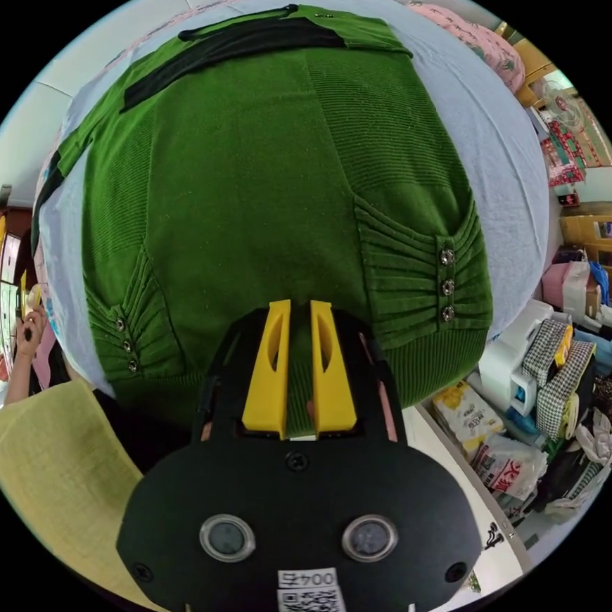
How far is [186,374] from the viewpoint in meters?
0.197

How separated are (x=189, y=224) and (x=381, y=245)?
194mm

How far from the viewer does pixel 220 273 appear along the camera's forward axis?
180mm

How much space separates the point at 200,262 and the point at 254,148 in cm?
13.2

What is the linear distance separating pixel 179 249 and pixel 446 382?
1.136 feet

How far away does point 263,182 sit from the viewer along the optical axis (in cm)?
16.7

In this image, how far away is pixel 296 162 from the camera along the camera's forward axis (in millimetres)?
163

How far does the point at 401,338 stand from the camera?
0.616 ft

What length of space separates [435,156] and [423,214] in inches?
3.38

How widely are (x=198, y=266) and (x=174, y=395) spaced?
166mm

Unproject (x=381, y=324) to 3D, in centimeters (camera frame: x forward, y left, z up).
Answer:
(18.5, -7.5, -1.8)

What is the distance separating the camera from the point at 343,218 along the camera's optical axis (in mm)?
173

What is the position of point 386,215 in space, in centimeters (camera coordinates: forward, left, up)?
(17.2, -7.9, 8.9)

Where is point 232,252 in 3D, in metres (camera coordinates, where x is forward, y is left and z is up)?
(0.178, 0.071, 0.052)

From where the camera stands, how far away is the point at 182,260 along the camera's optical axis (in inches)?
6.98

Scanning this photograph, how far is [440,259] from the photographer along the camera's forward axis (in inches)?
6.75

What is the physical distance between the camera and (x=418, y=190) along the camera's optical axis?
16.7 centimetres

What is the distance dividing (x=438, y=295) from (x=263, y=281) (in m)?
0.182
